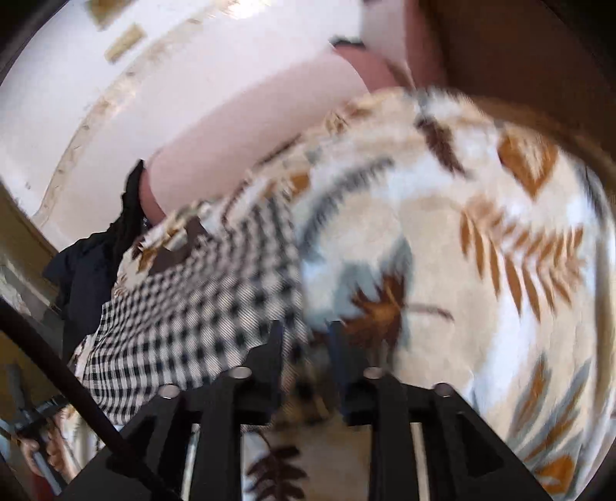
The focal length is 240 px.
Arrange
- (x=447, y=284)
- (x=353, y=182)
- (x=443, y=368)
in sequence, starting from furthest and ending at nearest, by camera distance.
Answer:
(x=353, y=182)
(x=447, y=284)
(x=443, y=368)

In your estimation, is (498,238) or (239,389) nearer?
(239,389)

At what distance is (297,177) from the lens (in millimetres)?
402

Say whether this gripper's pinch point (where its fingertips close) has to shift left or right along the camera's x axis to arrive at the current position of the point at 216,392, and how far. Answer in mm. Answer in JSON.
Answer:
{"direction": "left", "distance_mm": 29}

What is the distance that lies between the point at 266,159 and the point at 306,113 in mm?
146

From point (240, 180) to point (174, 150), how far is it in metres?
0.228

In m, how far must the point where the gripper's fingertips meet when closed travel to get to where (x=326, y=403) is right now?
0.081

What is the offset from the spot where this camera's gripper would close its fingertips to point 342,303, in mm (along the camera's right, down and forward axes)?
(35, -1, 90)

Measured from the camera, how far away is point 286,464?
0.138 metres

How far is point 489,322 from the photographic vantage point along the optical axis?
0.439ft

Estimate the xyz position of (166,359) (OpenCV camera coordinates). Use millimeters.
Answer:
(-140, 96, 199)

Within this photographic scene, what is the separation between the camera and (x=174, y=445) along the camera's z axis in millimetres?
46

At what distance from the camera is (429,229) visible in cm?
20.0

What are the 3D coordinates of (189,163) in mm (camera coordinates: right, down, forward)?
(-297, -266, 525)

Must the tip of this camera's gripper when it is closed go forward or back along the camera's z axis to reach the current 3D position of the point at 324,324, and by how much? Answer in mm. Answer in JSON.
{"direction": "forward", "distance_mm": 84}

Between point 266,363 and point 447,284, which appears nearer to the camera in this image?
point 266,363

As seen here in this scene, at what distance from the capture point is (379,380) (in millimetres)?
71

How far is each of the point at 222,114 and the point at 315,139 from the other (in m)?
0.259

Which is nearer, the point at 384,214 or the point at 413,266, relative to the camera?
the point at 413,266

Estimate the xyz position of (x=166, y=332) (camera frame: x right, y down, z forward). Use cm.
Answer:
(-14.4, 7.1, 21.2)

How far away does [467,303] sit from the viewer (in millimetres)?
151

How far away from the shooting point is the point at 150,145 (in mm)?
677

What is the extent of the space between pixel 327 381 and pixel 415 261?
0.420ft

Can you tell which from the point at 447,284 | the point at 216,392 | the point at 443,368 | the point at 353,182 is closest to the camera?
the point at 216,392

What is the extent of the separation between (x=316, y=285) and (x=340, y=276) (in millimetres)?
28

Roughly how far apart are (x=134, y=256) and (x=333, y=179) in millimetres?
561

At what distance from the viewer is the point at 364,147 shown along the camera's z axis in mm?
359
